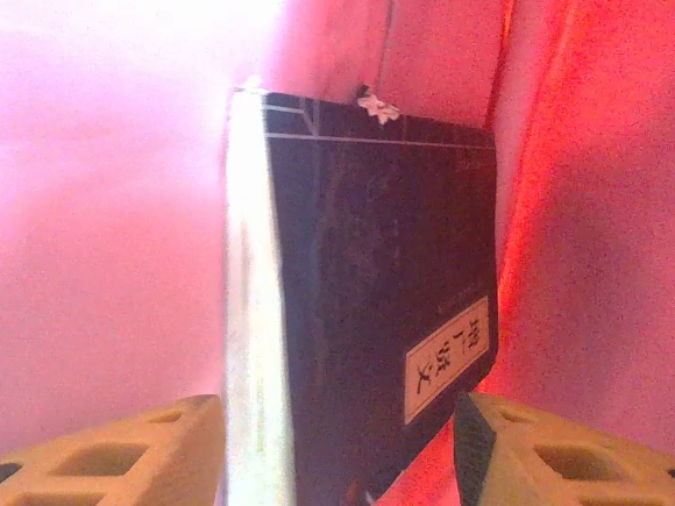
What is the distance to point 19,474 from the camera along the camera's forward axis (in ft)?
0.206

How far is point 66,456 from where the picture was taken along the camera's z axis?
0.220 feet

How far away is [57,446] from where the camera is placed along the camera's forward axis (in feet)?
0.226

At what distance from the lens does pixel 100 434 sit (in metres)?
0.073

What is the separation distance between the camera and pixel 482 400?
0.086 meters

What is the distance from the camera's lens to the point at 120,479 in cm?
6.1

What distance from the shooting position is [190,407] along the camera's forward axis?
8.3 cm

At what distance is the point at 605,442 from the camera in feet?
0.231
